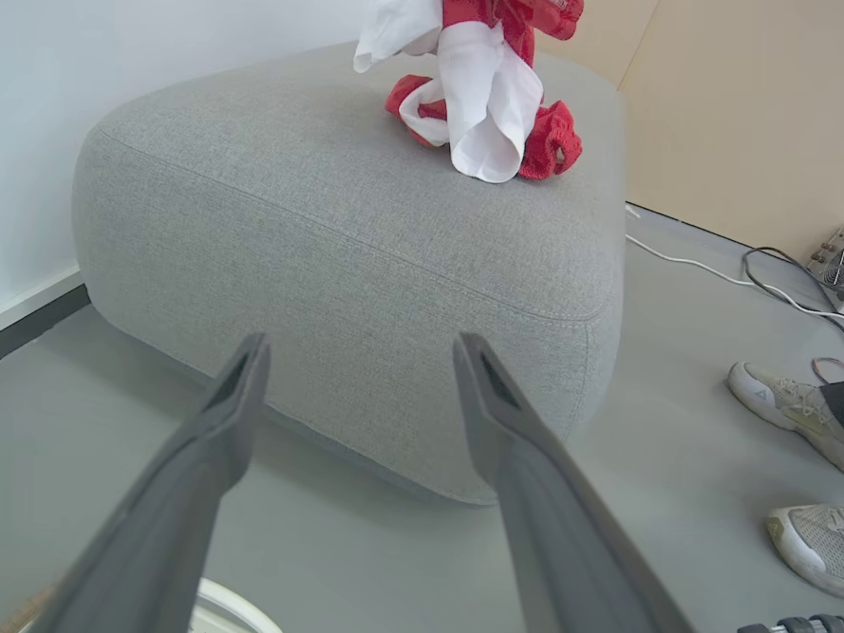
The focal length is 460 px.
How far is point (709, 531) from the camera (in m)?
0.600
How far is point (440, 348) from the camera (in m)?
0.374
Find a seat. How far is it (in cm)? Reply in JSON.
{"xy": [359, 226], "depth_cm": 38.2}
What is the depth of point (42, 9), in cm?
46.0
